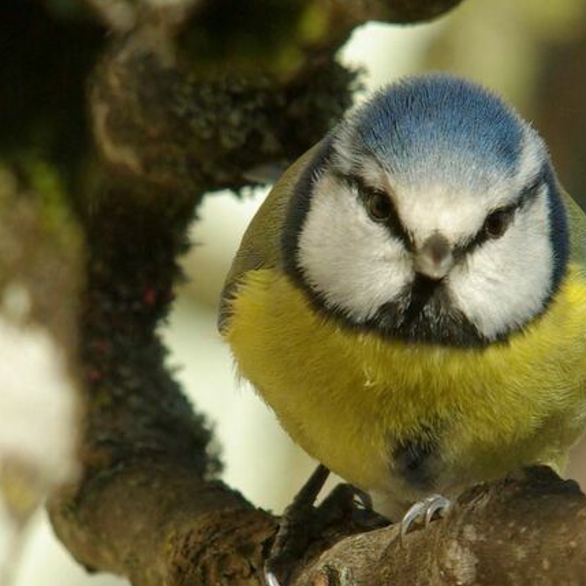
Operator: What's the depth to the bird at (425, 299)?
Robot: 0.327m
